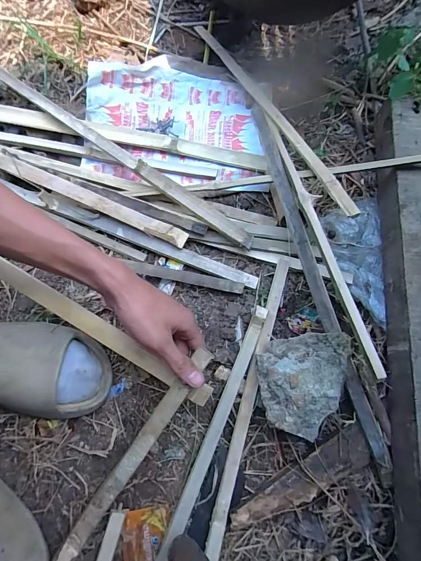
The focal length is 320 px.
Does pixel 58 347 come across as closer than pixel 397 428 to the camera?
No

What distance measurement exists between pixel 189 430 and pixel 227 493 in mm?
83

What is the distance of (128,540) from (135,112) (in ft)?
2.037

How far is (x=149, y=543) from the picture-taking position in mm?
375

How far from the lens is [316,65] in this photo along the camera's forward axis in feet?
2.017

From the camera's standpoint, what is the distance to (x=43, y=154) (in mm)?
531

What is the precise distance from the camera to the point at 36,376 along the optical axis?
372 millimetres

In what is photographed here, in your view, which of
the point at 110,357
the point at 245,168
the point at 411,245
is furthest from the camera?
the point at 245,168

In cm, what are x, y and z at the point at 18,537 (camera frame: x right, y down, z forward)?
(-20.2, 27.1, 33.2)

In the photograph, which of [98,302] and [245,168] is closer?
[98,302]

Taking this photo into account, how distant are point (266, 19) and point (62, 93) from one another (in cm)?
36.2

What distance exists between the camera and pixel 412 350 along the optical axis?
0.340 m

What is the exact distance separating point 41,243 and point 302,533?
42.2cm

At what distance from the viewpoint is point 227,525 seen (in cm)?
37.4

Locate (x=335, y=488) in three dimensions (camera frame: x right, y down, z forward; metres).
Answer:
(0.148, 0.246, 0.373)

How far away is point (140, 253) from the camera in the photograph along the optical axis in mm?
488

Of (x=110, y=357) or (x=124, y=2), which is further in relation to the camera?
(x=124, y=2)

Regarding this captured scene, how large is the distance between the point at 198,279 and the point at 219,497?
0.271 meters

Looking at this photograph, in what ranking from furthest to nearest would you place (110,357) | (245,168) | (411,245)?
(245,168)
(110,357)
(411,245)

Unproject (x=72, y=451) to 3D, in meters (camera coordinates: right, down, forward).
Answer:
(-0.173, 0.213, 0.394)

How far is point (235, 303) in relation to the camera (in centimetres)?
45.1

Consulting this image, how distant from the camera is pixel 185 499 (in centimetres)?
38.5

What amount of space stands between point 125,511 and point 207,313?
0.852ft
